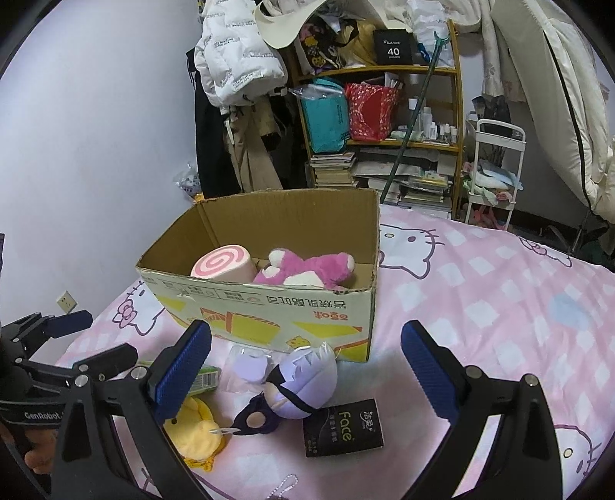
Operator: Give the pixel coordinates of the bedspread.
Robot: (500, 308)
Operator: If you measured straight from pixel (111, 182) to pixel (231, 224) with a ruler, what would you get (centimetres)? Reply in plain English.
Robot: From pixel (111, 182) to pixel (231, 224) it is 96.7 cm.
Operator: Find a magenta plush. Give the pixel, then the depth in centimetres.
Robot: (308, 267), 25.4 cm
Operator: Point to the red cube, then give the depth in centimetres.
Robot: This photo doesn't show any red cube.
